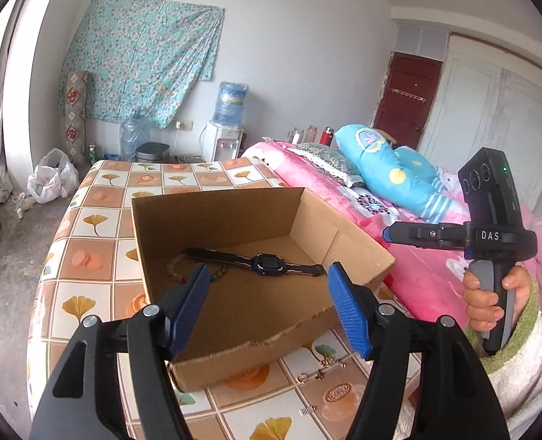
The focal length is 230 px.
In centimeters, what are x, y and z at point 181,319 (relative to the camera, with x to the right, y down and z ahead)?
(-3.5, 4.0, 7.8)

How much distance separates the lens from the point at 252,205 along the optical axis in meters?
0.37

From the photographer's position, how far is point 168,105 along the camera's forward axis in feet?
5.17

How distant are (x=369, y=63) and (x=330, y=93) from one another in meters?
0.84

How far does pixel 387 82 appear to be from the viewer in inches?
96.31

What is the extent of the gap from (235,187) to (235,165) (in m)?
0.13

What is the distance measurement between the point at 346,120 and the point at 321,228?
267.9 centimetres

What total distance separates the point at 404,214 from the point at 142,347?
2.601 ft

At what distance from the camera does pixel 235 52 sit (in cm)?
155.8

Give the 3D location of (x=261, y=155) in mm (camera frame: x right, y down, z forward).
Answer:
(-35, -236, 801)

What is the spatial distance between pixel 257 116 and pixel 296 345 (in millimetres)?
2145

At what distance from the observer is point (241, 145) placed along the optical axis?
6.674 feet

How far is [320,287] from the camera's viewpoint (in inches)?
14.17

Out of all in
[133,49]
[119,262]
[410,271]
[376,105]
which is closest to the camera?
[119,262]

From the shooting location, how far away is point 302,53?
71.21 inches

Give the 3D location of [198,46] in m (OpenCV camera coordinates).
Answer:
(-0.607, -1.437, 1.373)

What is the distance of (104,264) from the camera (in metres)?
0.27

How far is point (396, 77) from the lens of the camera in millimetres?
2300

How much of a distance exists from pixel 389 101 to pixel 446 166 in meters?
1.22

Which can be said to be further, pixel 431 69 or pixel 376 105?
pixel 376 105

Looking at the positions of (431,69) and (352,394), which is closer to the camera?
(352,394)

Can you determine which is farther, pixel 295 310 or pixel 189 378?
pixel 295 310

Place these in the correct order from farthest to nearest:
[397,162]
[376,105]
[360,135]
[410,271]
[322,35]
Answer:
[376,105]
[322,35]
[360,135]
[397,162]
[410,271]
